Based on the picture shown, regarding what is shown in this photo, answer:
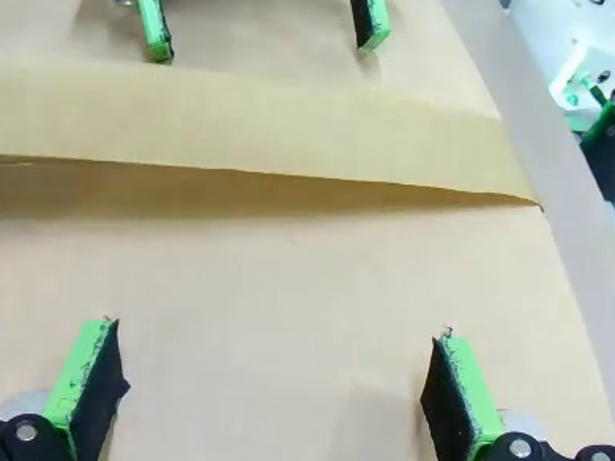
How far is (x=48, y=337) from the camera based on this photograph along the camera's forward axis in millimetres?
141

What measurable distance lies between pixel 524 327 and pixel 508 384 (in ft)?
0.07

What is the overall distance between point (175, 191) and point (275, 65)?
7.6cm

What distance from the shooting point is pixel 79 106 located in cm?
17.7

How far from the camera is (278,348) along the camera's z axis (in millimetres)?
152

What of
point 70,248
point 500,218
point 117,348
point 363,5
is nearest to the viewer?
point 117,348

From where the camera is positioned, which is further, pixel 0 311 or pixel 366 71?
pixel 366 71

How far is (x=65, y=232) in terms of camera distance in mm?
171

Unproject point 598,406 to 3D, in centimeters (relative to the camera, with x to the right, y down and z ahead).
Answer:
(8.9, 5.3, 15.3)

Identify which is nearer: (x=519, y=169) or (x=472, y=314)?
(x=472, y=314)

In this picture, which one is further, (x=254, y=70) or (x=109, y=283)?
(x=254, y=70)

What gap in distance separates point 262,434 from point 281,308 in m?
0.04

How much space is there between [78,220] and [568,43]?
578mm

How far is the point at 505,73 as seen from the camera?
0.43 meters

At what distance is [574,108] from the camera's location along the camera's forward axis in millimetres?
617

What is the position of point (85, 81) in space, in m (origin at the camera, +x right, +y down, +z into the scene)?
(-0.076, -0.051, 0.182)

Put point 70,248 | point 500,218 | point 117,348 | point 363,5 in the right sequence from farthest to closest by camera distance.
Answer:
point 363,5
point 500,218
point 70,248
point 117,348

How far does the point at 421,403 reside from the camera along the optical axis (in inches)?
5.61

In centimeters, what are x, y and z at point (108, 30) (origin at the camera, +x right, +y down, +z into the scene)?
(-8.5, -8.7, 22.7)

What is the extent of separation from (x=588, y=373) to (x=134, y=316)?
13.6 cm

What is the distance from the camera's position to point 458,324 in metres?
0.17

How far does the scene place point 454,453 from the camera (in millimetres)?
112
